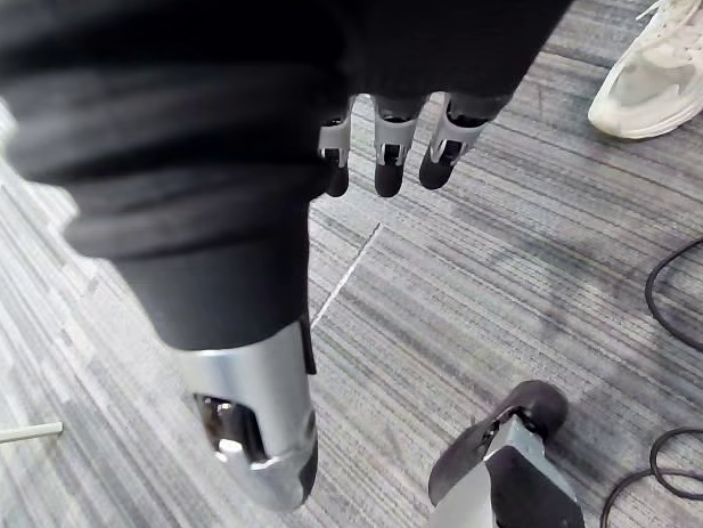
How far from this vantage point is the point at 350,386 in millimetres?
464

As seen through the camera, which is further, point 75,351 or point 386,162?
point 75,351

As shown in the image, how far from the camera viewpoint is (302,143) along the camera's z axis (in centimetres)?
4.8

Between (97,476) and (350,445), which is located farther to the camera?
(97,476)

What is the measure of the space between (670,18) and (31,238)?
125.4cm

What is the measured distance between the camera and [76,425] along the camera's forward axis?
61.1cm

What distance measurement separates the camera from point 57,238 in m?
0.792

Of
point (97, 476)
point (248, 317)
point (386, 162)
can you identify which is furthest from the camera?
point (97, 476)

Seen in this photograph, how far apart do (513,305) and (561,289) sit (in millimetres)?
55

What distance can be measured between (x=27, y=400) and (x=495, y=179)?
981 mm

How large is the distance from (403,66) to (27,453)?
96.3 cm

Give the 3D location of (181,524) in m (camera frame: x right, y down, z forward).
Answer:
(-0.255, 0.391, 0.489)

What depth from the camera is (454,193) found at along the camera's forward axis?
48.9cm

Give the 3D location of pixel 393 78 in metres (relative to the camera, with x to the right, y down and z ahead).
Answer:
(0.008, -0.035, 0.066)

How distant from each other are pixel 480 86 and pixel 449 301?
0.399 meters

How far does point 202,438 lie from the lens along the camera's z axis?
0.517 metres

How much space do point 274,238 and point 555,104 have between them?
0.548m

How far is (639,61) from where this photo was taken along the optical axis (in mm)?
412

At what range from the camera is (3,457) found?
2.154 feet

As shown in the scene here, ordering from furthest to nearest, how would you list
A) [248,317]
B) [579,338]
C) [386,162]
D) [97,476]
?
[97,476] > [579,338] > [386,162] > [248,317]

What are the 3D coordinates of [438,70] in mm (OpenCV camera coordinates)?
(16, -36, 67)

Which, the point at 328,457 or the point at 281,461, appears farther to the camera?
the point at 328,457

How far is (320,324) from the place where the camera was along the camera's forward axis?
50.5 centimetres
